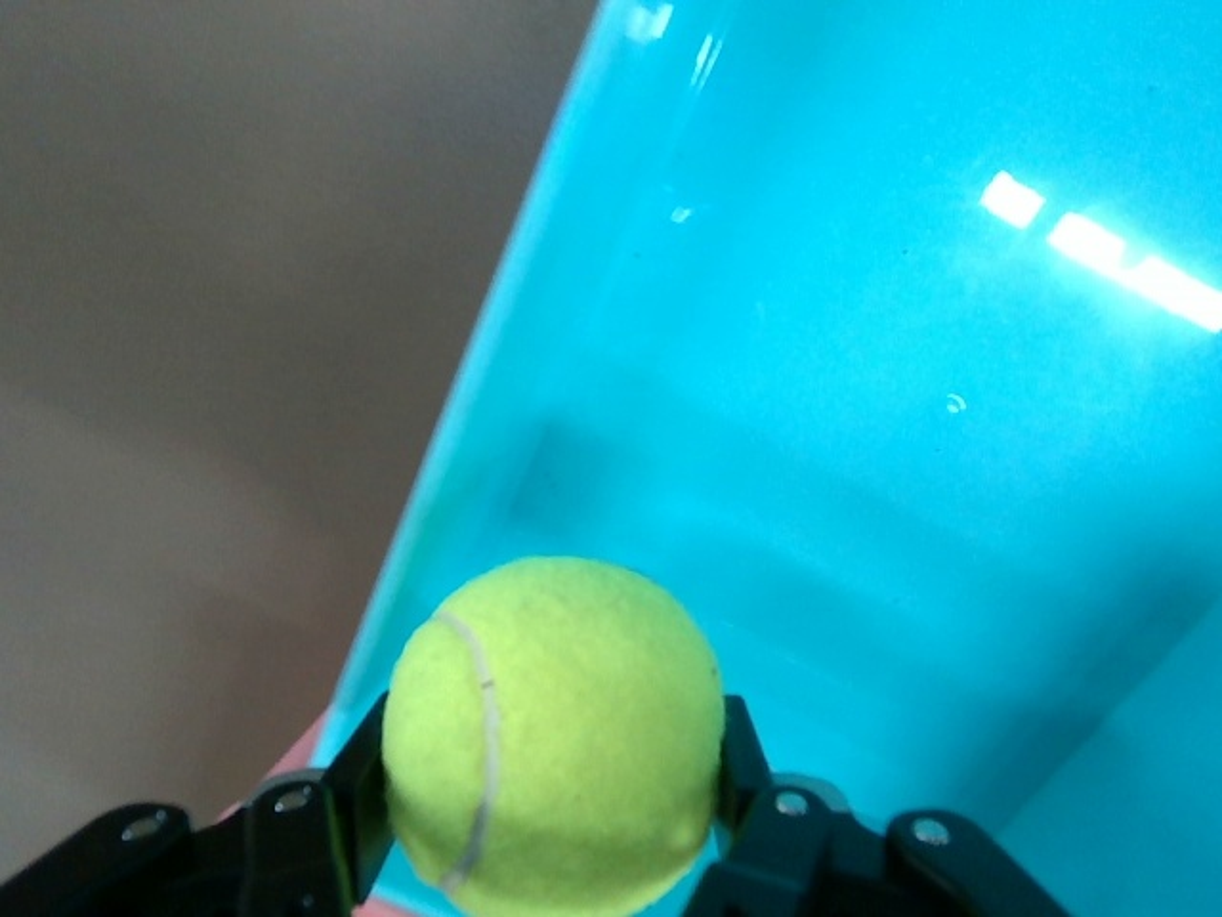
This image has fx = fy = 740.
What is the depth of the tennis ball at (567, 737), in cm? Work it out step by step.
Actual size ~ 5.9 cm
Endpoints: (384, 737), (720, 737)
Apparent size = 720 - 384 = 336 px
Distance from the camera = focal length * actual size / apparent size = 740 * 5.9 / 336 = 13.0 cm
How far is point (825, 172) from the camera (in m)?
0.212
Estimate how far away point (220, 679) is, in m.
0.302
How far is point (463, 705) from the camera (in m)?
0.121
